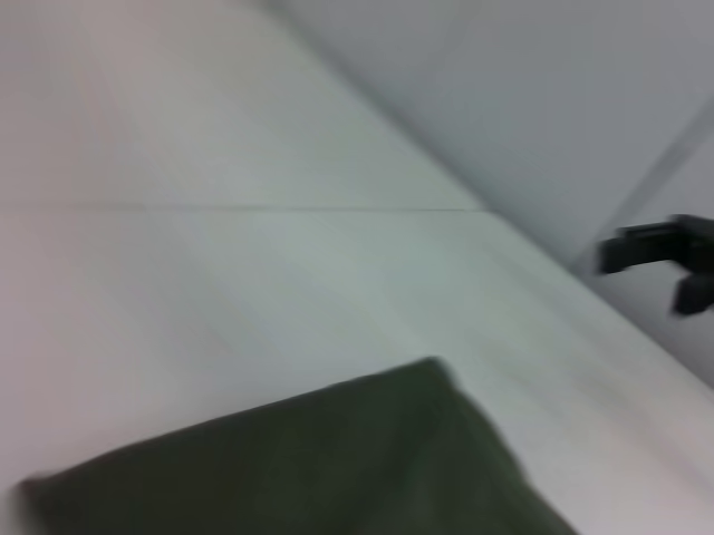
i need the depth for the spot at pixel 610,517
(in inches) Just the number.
18.8
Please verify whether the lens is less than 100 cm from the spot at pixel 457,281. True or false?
True
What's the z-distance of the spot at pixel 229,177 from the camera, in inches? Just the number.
24.2
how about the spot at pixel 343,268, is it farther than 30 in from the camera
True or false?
False
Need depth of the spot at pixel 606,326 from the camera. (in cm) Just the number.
80.3
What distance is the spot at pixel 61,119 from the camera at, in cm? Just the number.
54.7
